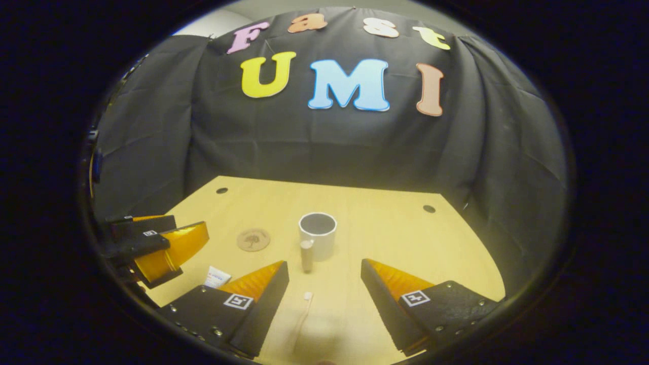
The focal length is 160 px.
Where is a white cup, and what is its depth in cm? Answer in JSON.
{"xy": [316, 223], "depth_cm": 34.4}
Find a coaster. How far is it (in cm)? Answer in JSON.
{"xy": [253, 240], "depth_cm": 35.4}
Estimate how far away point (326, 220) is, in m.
0.337
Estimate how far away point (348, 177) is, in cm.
74.3
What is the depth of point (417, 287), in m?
0.074
